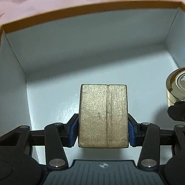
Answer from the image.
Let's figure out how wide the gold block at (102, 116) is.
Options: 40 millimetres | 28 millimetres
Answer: 40 millimetres
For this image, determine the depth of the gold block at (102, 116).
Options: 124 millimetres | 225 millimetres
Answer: 124 millimetres
